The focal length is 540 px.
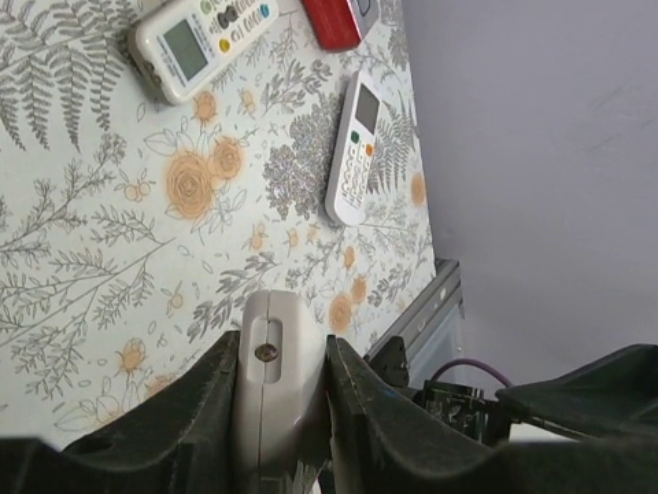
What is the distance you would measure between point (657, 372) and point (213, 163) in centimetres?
28.5

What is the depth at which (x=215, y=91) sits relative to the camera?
375mm

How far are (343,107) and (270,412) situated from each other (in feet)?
1.389

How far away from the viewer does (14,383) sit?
0.257 metres

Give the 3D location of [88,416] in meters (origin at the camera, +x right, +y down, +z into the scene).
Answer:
(-0.137, 0.097, 0.292)

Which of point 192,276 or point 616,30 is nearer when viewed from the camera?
point 192,276

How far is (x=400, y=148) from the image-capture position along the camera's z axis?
2.032ft

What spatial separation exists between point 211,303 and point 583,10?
1.588 feet

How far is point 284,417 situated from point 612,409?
111mm

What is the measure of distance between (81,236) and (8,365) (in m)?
0.077

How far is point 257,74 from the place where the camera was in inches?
16.22

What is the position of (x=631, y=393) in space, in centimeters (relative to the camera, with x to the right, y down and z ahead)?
(10.5, 5.1, 19.0)

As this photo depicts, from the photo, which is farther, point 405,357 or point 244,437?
point 405,357

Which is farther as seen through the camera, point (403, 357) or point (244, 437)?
point (403, 357)

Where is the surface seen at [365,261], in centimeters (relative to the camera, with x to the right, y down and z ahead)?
(3.7, 1.5, 55.9)

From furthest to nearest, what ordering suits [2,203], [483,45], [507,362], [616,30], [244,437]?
[507,362]
[483,45]
[616,30]
[2,203]
[244,437]

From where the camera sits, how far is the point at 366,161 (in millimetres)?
510

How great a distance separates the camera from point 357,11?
0.448 metres

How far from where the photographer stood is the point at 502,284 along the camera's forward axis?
74.0cm

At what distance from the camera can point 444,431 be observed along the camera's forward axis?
0.267 ft

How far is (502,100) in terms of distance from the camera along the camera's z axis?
2.120 feet

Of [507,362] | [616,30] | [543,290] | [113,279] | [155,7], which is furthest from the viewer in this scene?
[507,362]

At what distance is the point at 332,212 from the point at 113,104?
8.63 inches
